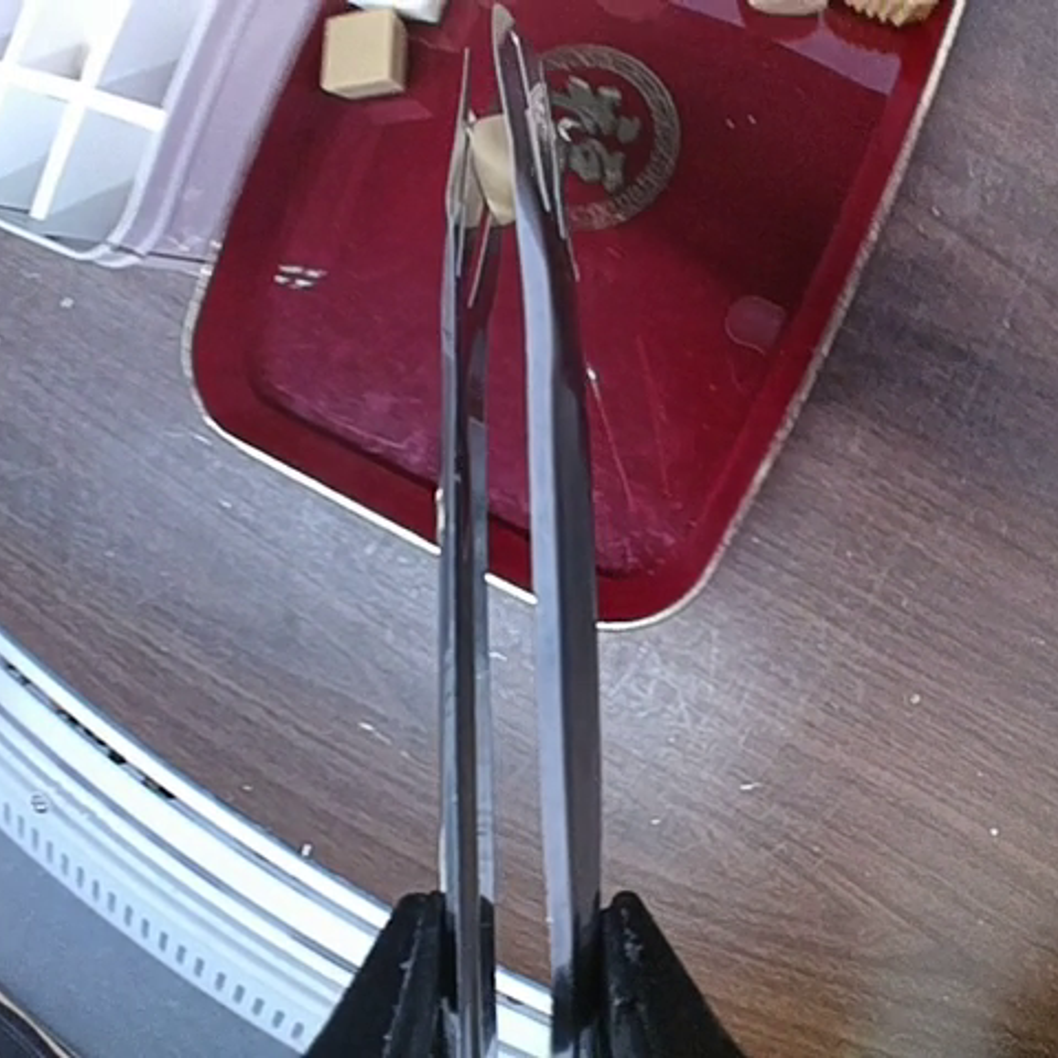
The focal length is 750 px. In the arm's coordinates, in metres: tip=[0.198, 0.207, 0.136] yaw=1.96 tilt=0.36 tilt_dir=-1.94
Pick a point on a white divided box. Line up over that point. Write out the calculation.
White divided box: at (36, 104)
Where the gripper would land: (634, 637)
Offset right in the picture ≈ -0.184 m
Offset up in the picture ≈ 0.179 m
Picture right, in the arm's axes = (cos(yaw), sin(yaw)) = (cos(1.96), sin(1.96)) = (-0.379, 0.925)
Picture up, in the arm's axes = (-sin(yaw), cos(yaw)) = (-0.925, -0.379)
Move = offset right × picture right + offset up × picture up = -0.184 × (-0.379, 0.925) + 0.179 × (-0.925, -0.379) = (-0.096, -0.238) m
Goal = tip + move = (0.198, 0.207) + (-0.096, -0.238) = (0.102, -0.031) m
Length of the move = √((-0.096)² + (-0.238)²) = 0.257 m
Lined up before moving (within 0.02 m)? 0.257 ≥ 0.02, so no
